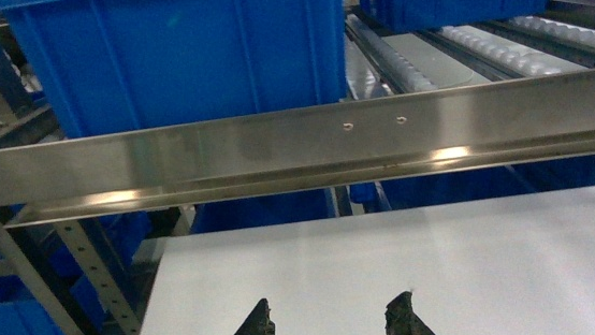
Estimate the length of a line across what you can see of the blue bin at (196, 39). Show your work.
Physical size ≈ 32.0 cm
Edges: (31, 63), (342, 19)
Apparent size = sqrt((342 - 31)^2 + (63 - 19)^2) = 314 px
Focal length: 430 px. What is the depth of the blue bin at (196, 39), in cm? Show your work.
Depth = focal length * physical size / apparent size = 430 * 32.0 / 314 = 43.8 cm
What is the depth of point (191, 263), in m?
0.559
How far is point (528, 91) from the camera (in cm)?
46.6
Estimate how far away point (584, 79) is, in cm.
46.0
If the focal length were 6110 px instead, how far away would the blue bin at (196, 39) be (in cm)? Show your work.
Depth = focal length * physical size / apparent size = 6110 * 32.0 / 314 = 622.7 cm
